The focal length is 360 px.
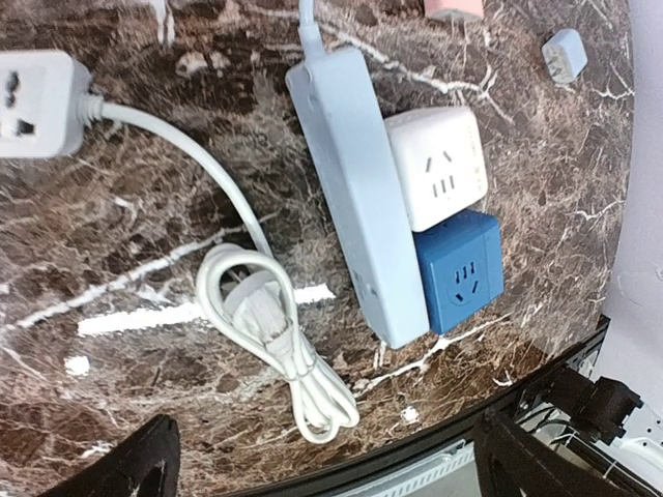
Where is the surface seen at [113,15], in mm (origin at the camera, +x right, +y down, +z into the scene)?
(-109, -123, 135)

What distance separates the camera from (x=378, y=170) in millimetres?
167

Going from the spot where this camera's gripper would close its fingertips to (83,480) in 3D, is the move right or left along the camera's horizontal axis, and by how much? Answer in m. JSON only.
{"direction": "left", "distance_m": 0.053}

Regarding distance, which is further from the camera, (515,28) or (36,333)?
(515,28)

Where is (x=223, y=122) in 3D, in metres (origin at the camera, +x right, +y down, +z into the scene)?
(-0.054, -0.069, 0.179)

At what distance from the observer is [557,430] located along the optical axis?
0.568 meters

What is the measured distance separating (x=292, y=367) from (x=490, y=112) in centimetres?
24.3

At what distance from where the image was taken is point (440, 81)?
22.4cm

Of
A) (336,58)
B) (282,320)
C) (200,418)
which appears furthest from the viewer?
(200,418)

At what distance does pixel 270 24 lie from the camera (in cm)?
17.1

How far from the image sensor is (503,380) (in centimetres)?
38.1

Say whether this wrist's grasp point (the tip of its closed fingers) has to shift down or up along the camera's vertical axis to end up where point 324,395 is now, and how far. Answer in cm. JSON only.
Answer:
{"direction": "down", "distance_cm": 4.3}

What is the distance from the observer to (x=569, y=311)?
41.2 cm

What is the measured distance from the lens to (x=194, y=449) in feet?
0.758

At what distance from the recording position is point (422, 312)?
0.674 feet

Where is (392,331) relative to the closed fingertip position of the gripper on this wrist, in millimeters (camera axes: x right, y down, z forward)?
(38, -6, 111)

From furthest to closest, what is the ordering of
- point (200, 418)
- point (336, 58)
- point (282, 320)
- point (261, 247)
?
point (200, 418) → point (261, 247) → point (282, 320) → point (336, 58)

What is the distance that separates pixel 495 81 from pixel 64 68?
292 mm

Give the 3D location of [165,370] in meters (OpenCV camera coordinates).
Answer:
(-0.101, 0.077, 0.205)

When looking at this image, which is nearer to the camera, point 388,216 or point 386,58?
point 388,216

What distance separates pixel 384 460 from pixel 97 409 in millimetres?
282

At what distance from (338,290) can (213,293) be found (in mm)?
91

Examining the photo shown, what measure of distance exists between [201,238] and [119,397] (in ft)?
0.405

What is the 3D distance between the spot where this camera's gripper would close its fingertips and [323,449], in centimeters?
22.9

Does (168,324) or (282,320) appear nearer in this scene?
(282,320)

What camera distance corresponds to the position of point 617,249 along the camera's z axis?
49.5 cm

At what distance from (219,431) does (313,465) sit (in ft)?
0.351
